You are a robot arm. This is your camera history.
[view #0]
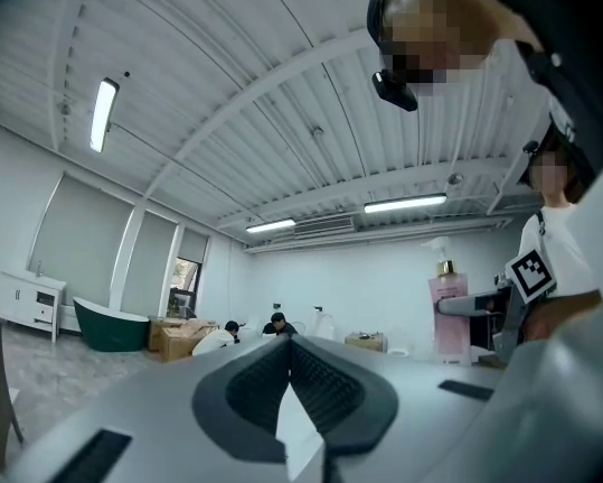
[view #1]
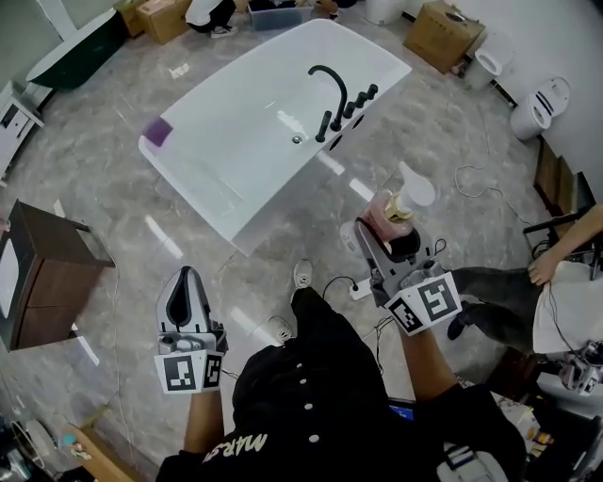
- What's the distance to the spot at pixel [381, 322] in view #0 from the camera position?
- ~3.00 metres
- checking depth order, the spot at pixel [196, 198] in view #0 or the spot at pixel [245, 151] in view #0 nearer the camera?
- the spot at pixel [245, 151] in view #0
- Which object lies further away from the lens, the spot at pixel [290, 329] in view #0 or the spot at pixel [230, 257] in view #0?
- the spot at pixel [230, 257] in view #0
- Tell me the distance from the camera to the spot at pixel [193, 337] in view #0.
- ~1.98 metres
